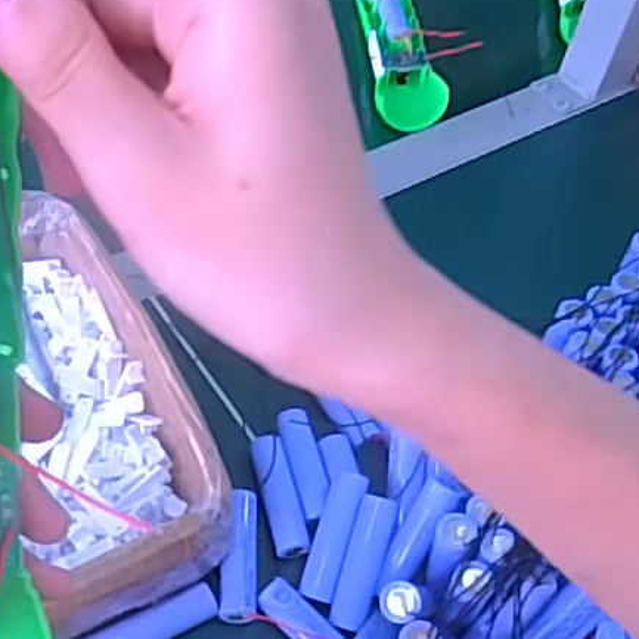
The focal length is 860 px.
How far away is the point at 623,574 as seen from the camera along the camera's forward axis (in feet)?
0.882

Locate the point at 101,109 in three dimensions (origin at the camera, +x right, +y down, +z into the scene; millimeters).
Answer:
(-42, -40, 170)

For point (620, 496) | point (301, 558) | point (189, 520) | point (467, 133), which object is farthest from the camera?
point (467, 133)

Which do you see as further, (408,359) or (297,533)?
(297,533)

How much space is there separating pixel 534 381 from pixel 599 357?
25.2 centimetres

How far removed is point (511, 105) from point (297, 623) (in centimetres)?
42.8

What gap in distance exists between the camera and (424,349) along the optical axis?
200 millimetres

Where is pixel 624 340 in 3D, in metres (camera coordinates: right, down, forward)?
(0.158, 0.013, 0.464)

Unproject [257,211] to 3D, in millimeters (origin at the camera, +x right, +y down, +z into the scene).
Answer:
(-13, -21, 175)

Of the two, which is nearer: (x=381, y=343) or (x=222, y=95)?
(x=222, y=95)

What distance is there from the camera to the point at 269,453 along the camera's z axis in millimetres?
454

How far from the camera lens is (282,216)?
177 millimetres

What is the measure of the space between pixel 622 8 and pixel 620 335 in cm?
29.3

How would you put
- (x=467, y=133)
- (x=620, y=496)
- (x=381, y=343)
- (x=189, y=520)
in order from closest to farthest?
(x=381, y=343) → (x=620, y=496) → (x=189, y=520) → (x=467, y=133)

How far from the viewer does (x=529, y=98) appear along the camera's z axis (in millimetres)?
695

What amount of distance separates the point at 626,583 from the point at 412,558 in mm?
156

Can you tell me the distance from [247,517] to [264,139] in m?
0.293

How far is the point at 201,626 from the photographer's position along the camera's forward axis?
0.401 metres

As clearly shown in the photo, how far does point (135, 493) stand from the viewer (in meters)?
0.399

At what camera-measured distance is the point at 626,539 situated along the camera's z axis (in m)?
0.257

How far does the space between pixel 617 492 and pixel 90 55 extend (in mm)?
172

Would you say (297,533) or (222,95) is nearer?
(222,95)

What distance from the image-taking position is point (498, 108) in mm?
666
